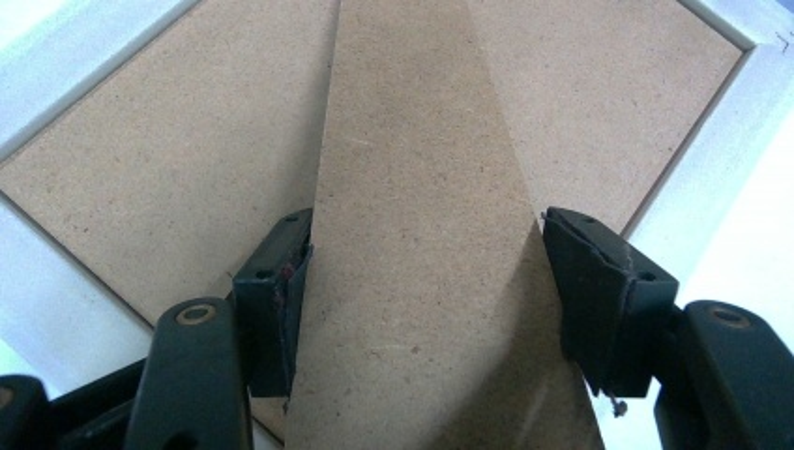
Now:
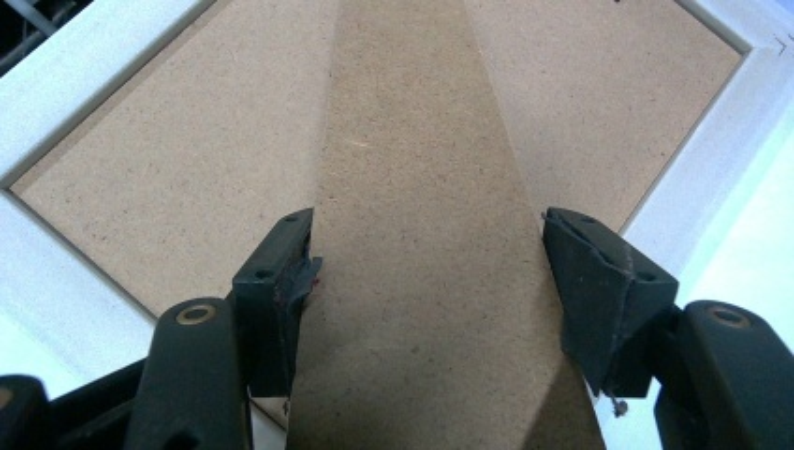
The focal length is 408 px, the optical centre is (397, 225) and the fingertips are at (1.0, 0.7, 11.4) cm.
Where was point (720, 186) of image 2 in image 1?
[729, 181]
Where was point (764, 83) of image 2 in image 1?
[770, 79]
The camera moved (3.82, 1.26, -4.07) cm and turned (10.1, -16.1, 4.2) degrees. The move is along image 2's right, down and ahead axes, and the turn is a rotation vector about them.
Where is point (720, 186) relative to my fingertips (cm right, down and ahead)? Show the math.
Same point in image 1: (729, 181)
Lens distortion: small
With the camera's turn undone = (729, 181) rotated by (-10.1, 16.1, -4.2) degrees = (975, 213)
Shift in x = 975 − 720 = 255 px
Pixels from centre = 975 − 397 = 578 px
Depth = (focal length × move right − pixels from centre × move ahead) ÷ shift = (408 × 3.82 − 578 × (-4.07)) ÷ 255 = (1558.56 − (-2352.46)) ÷ 255 = 3911.02 ÷ 255 = 15.3 cm
Right of the camera ≈ 12.3 cm
Down from the camera ≈ -1.5 cm
From the fingertips = (right, down, depth) − fingertips = (12.3, -1.5, 15.3) − (1.0, 0.7, 11.4) = (11.3, -2.2, 3.9) cm
Would closing now pinch that exact spot? no
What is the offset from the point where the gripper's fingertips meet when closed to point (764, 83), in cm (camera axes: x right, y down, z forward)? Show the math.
Same point in image 1: (770, 79)
Lens distortion: small
With the camera's turn undone = (770, 79) rotated by (-10.1, 16.1, -4.2) degrees = (1006, 77)
Shift in x = 1006 − 764 = 242 px
Pixels from centre = 1006 − 397 = 609 px
Depth = (focal length × move right − pixels from centre × move ahead) ÷ shift = (408 × 3.82 − 609 × (-4.07)) ÷ 242 = (1558.56 − (-2478.63)) ÷ 242 = 4037.19 ÷ 242 = 16.7 cm
Right of the camera ≈ 15.2 cm
Down from the camera ≈ -5.9 cm
From the fingertips = (right, down, depth) − fingertips = (15.2, -5.9, 16.7) − (1.0, 0.7, 11.4) = (14.2, -6.6, 5.3) cm
Would closing now pinch that exact spot? no
